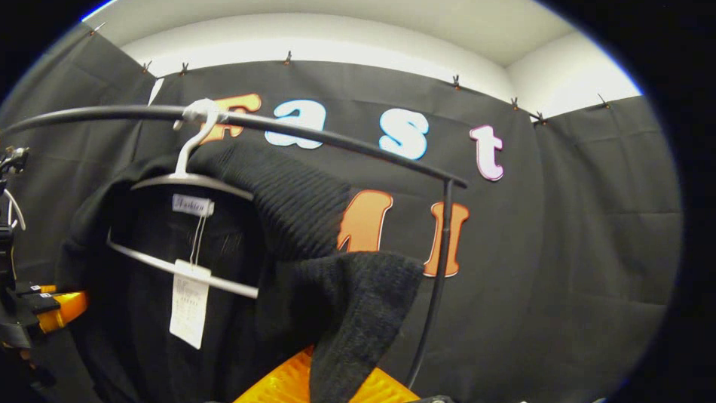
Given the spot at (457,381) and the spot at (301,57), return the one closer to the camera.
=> the spot at (457,381)
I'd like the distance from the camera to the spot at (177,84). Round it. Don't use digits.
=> ninety-three centimetres
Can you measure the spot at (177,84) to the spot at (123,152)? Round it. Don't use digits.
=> fifty-four centimetres
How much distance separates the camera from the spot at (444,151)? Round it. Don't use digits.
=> ninety-six centimetres
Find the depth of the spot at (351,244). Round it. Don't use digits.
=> eighty-five centimetres
